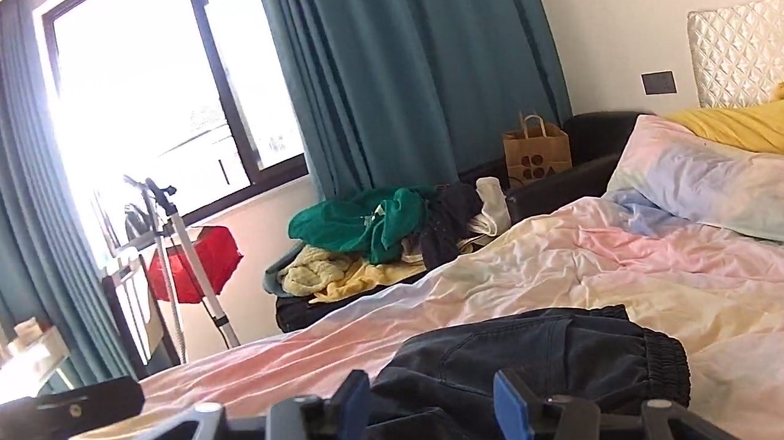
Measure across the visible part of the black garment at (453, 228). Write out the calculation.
Physical size ≈ 17.7 cm
Endpoints: (427, 219), (472, 235)
Apparent size = sqrt((472 - 427)^2 + (235 - 219)^2) = 48 px
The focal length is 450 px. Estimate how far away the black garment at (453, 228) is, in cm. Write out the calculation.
Distance from the camera = focal length * physical size / apparent size = 450 * 17.7 / 48 = 165.9 cm
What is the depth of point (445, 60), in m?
1.970
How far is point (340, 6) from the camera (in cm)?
175.7
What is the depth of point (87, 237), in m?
1.674
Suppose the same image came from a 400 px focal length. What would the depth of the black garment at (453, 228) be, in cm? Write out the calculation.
Distance from the camera = focal length * physical size / apparent size = 400 * 17.7 / 48 = 147.5 cm
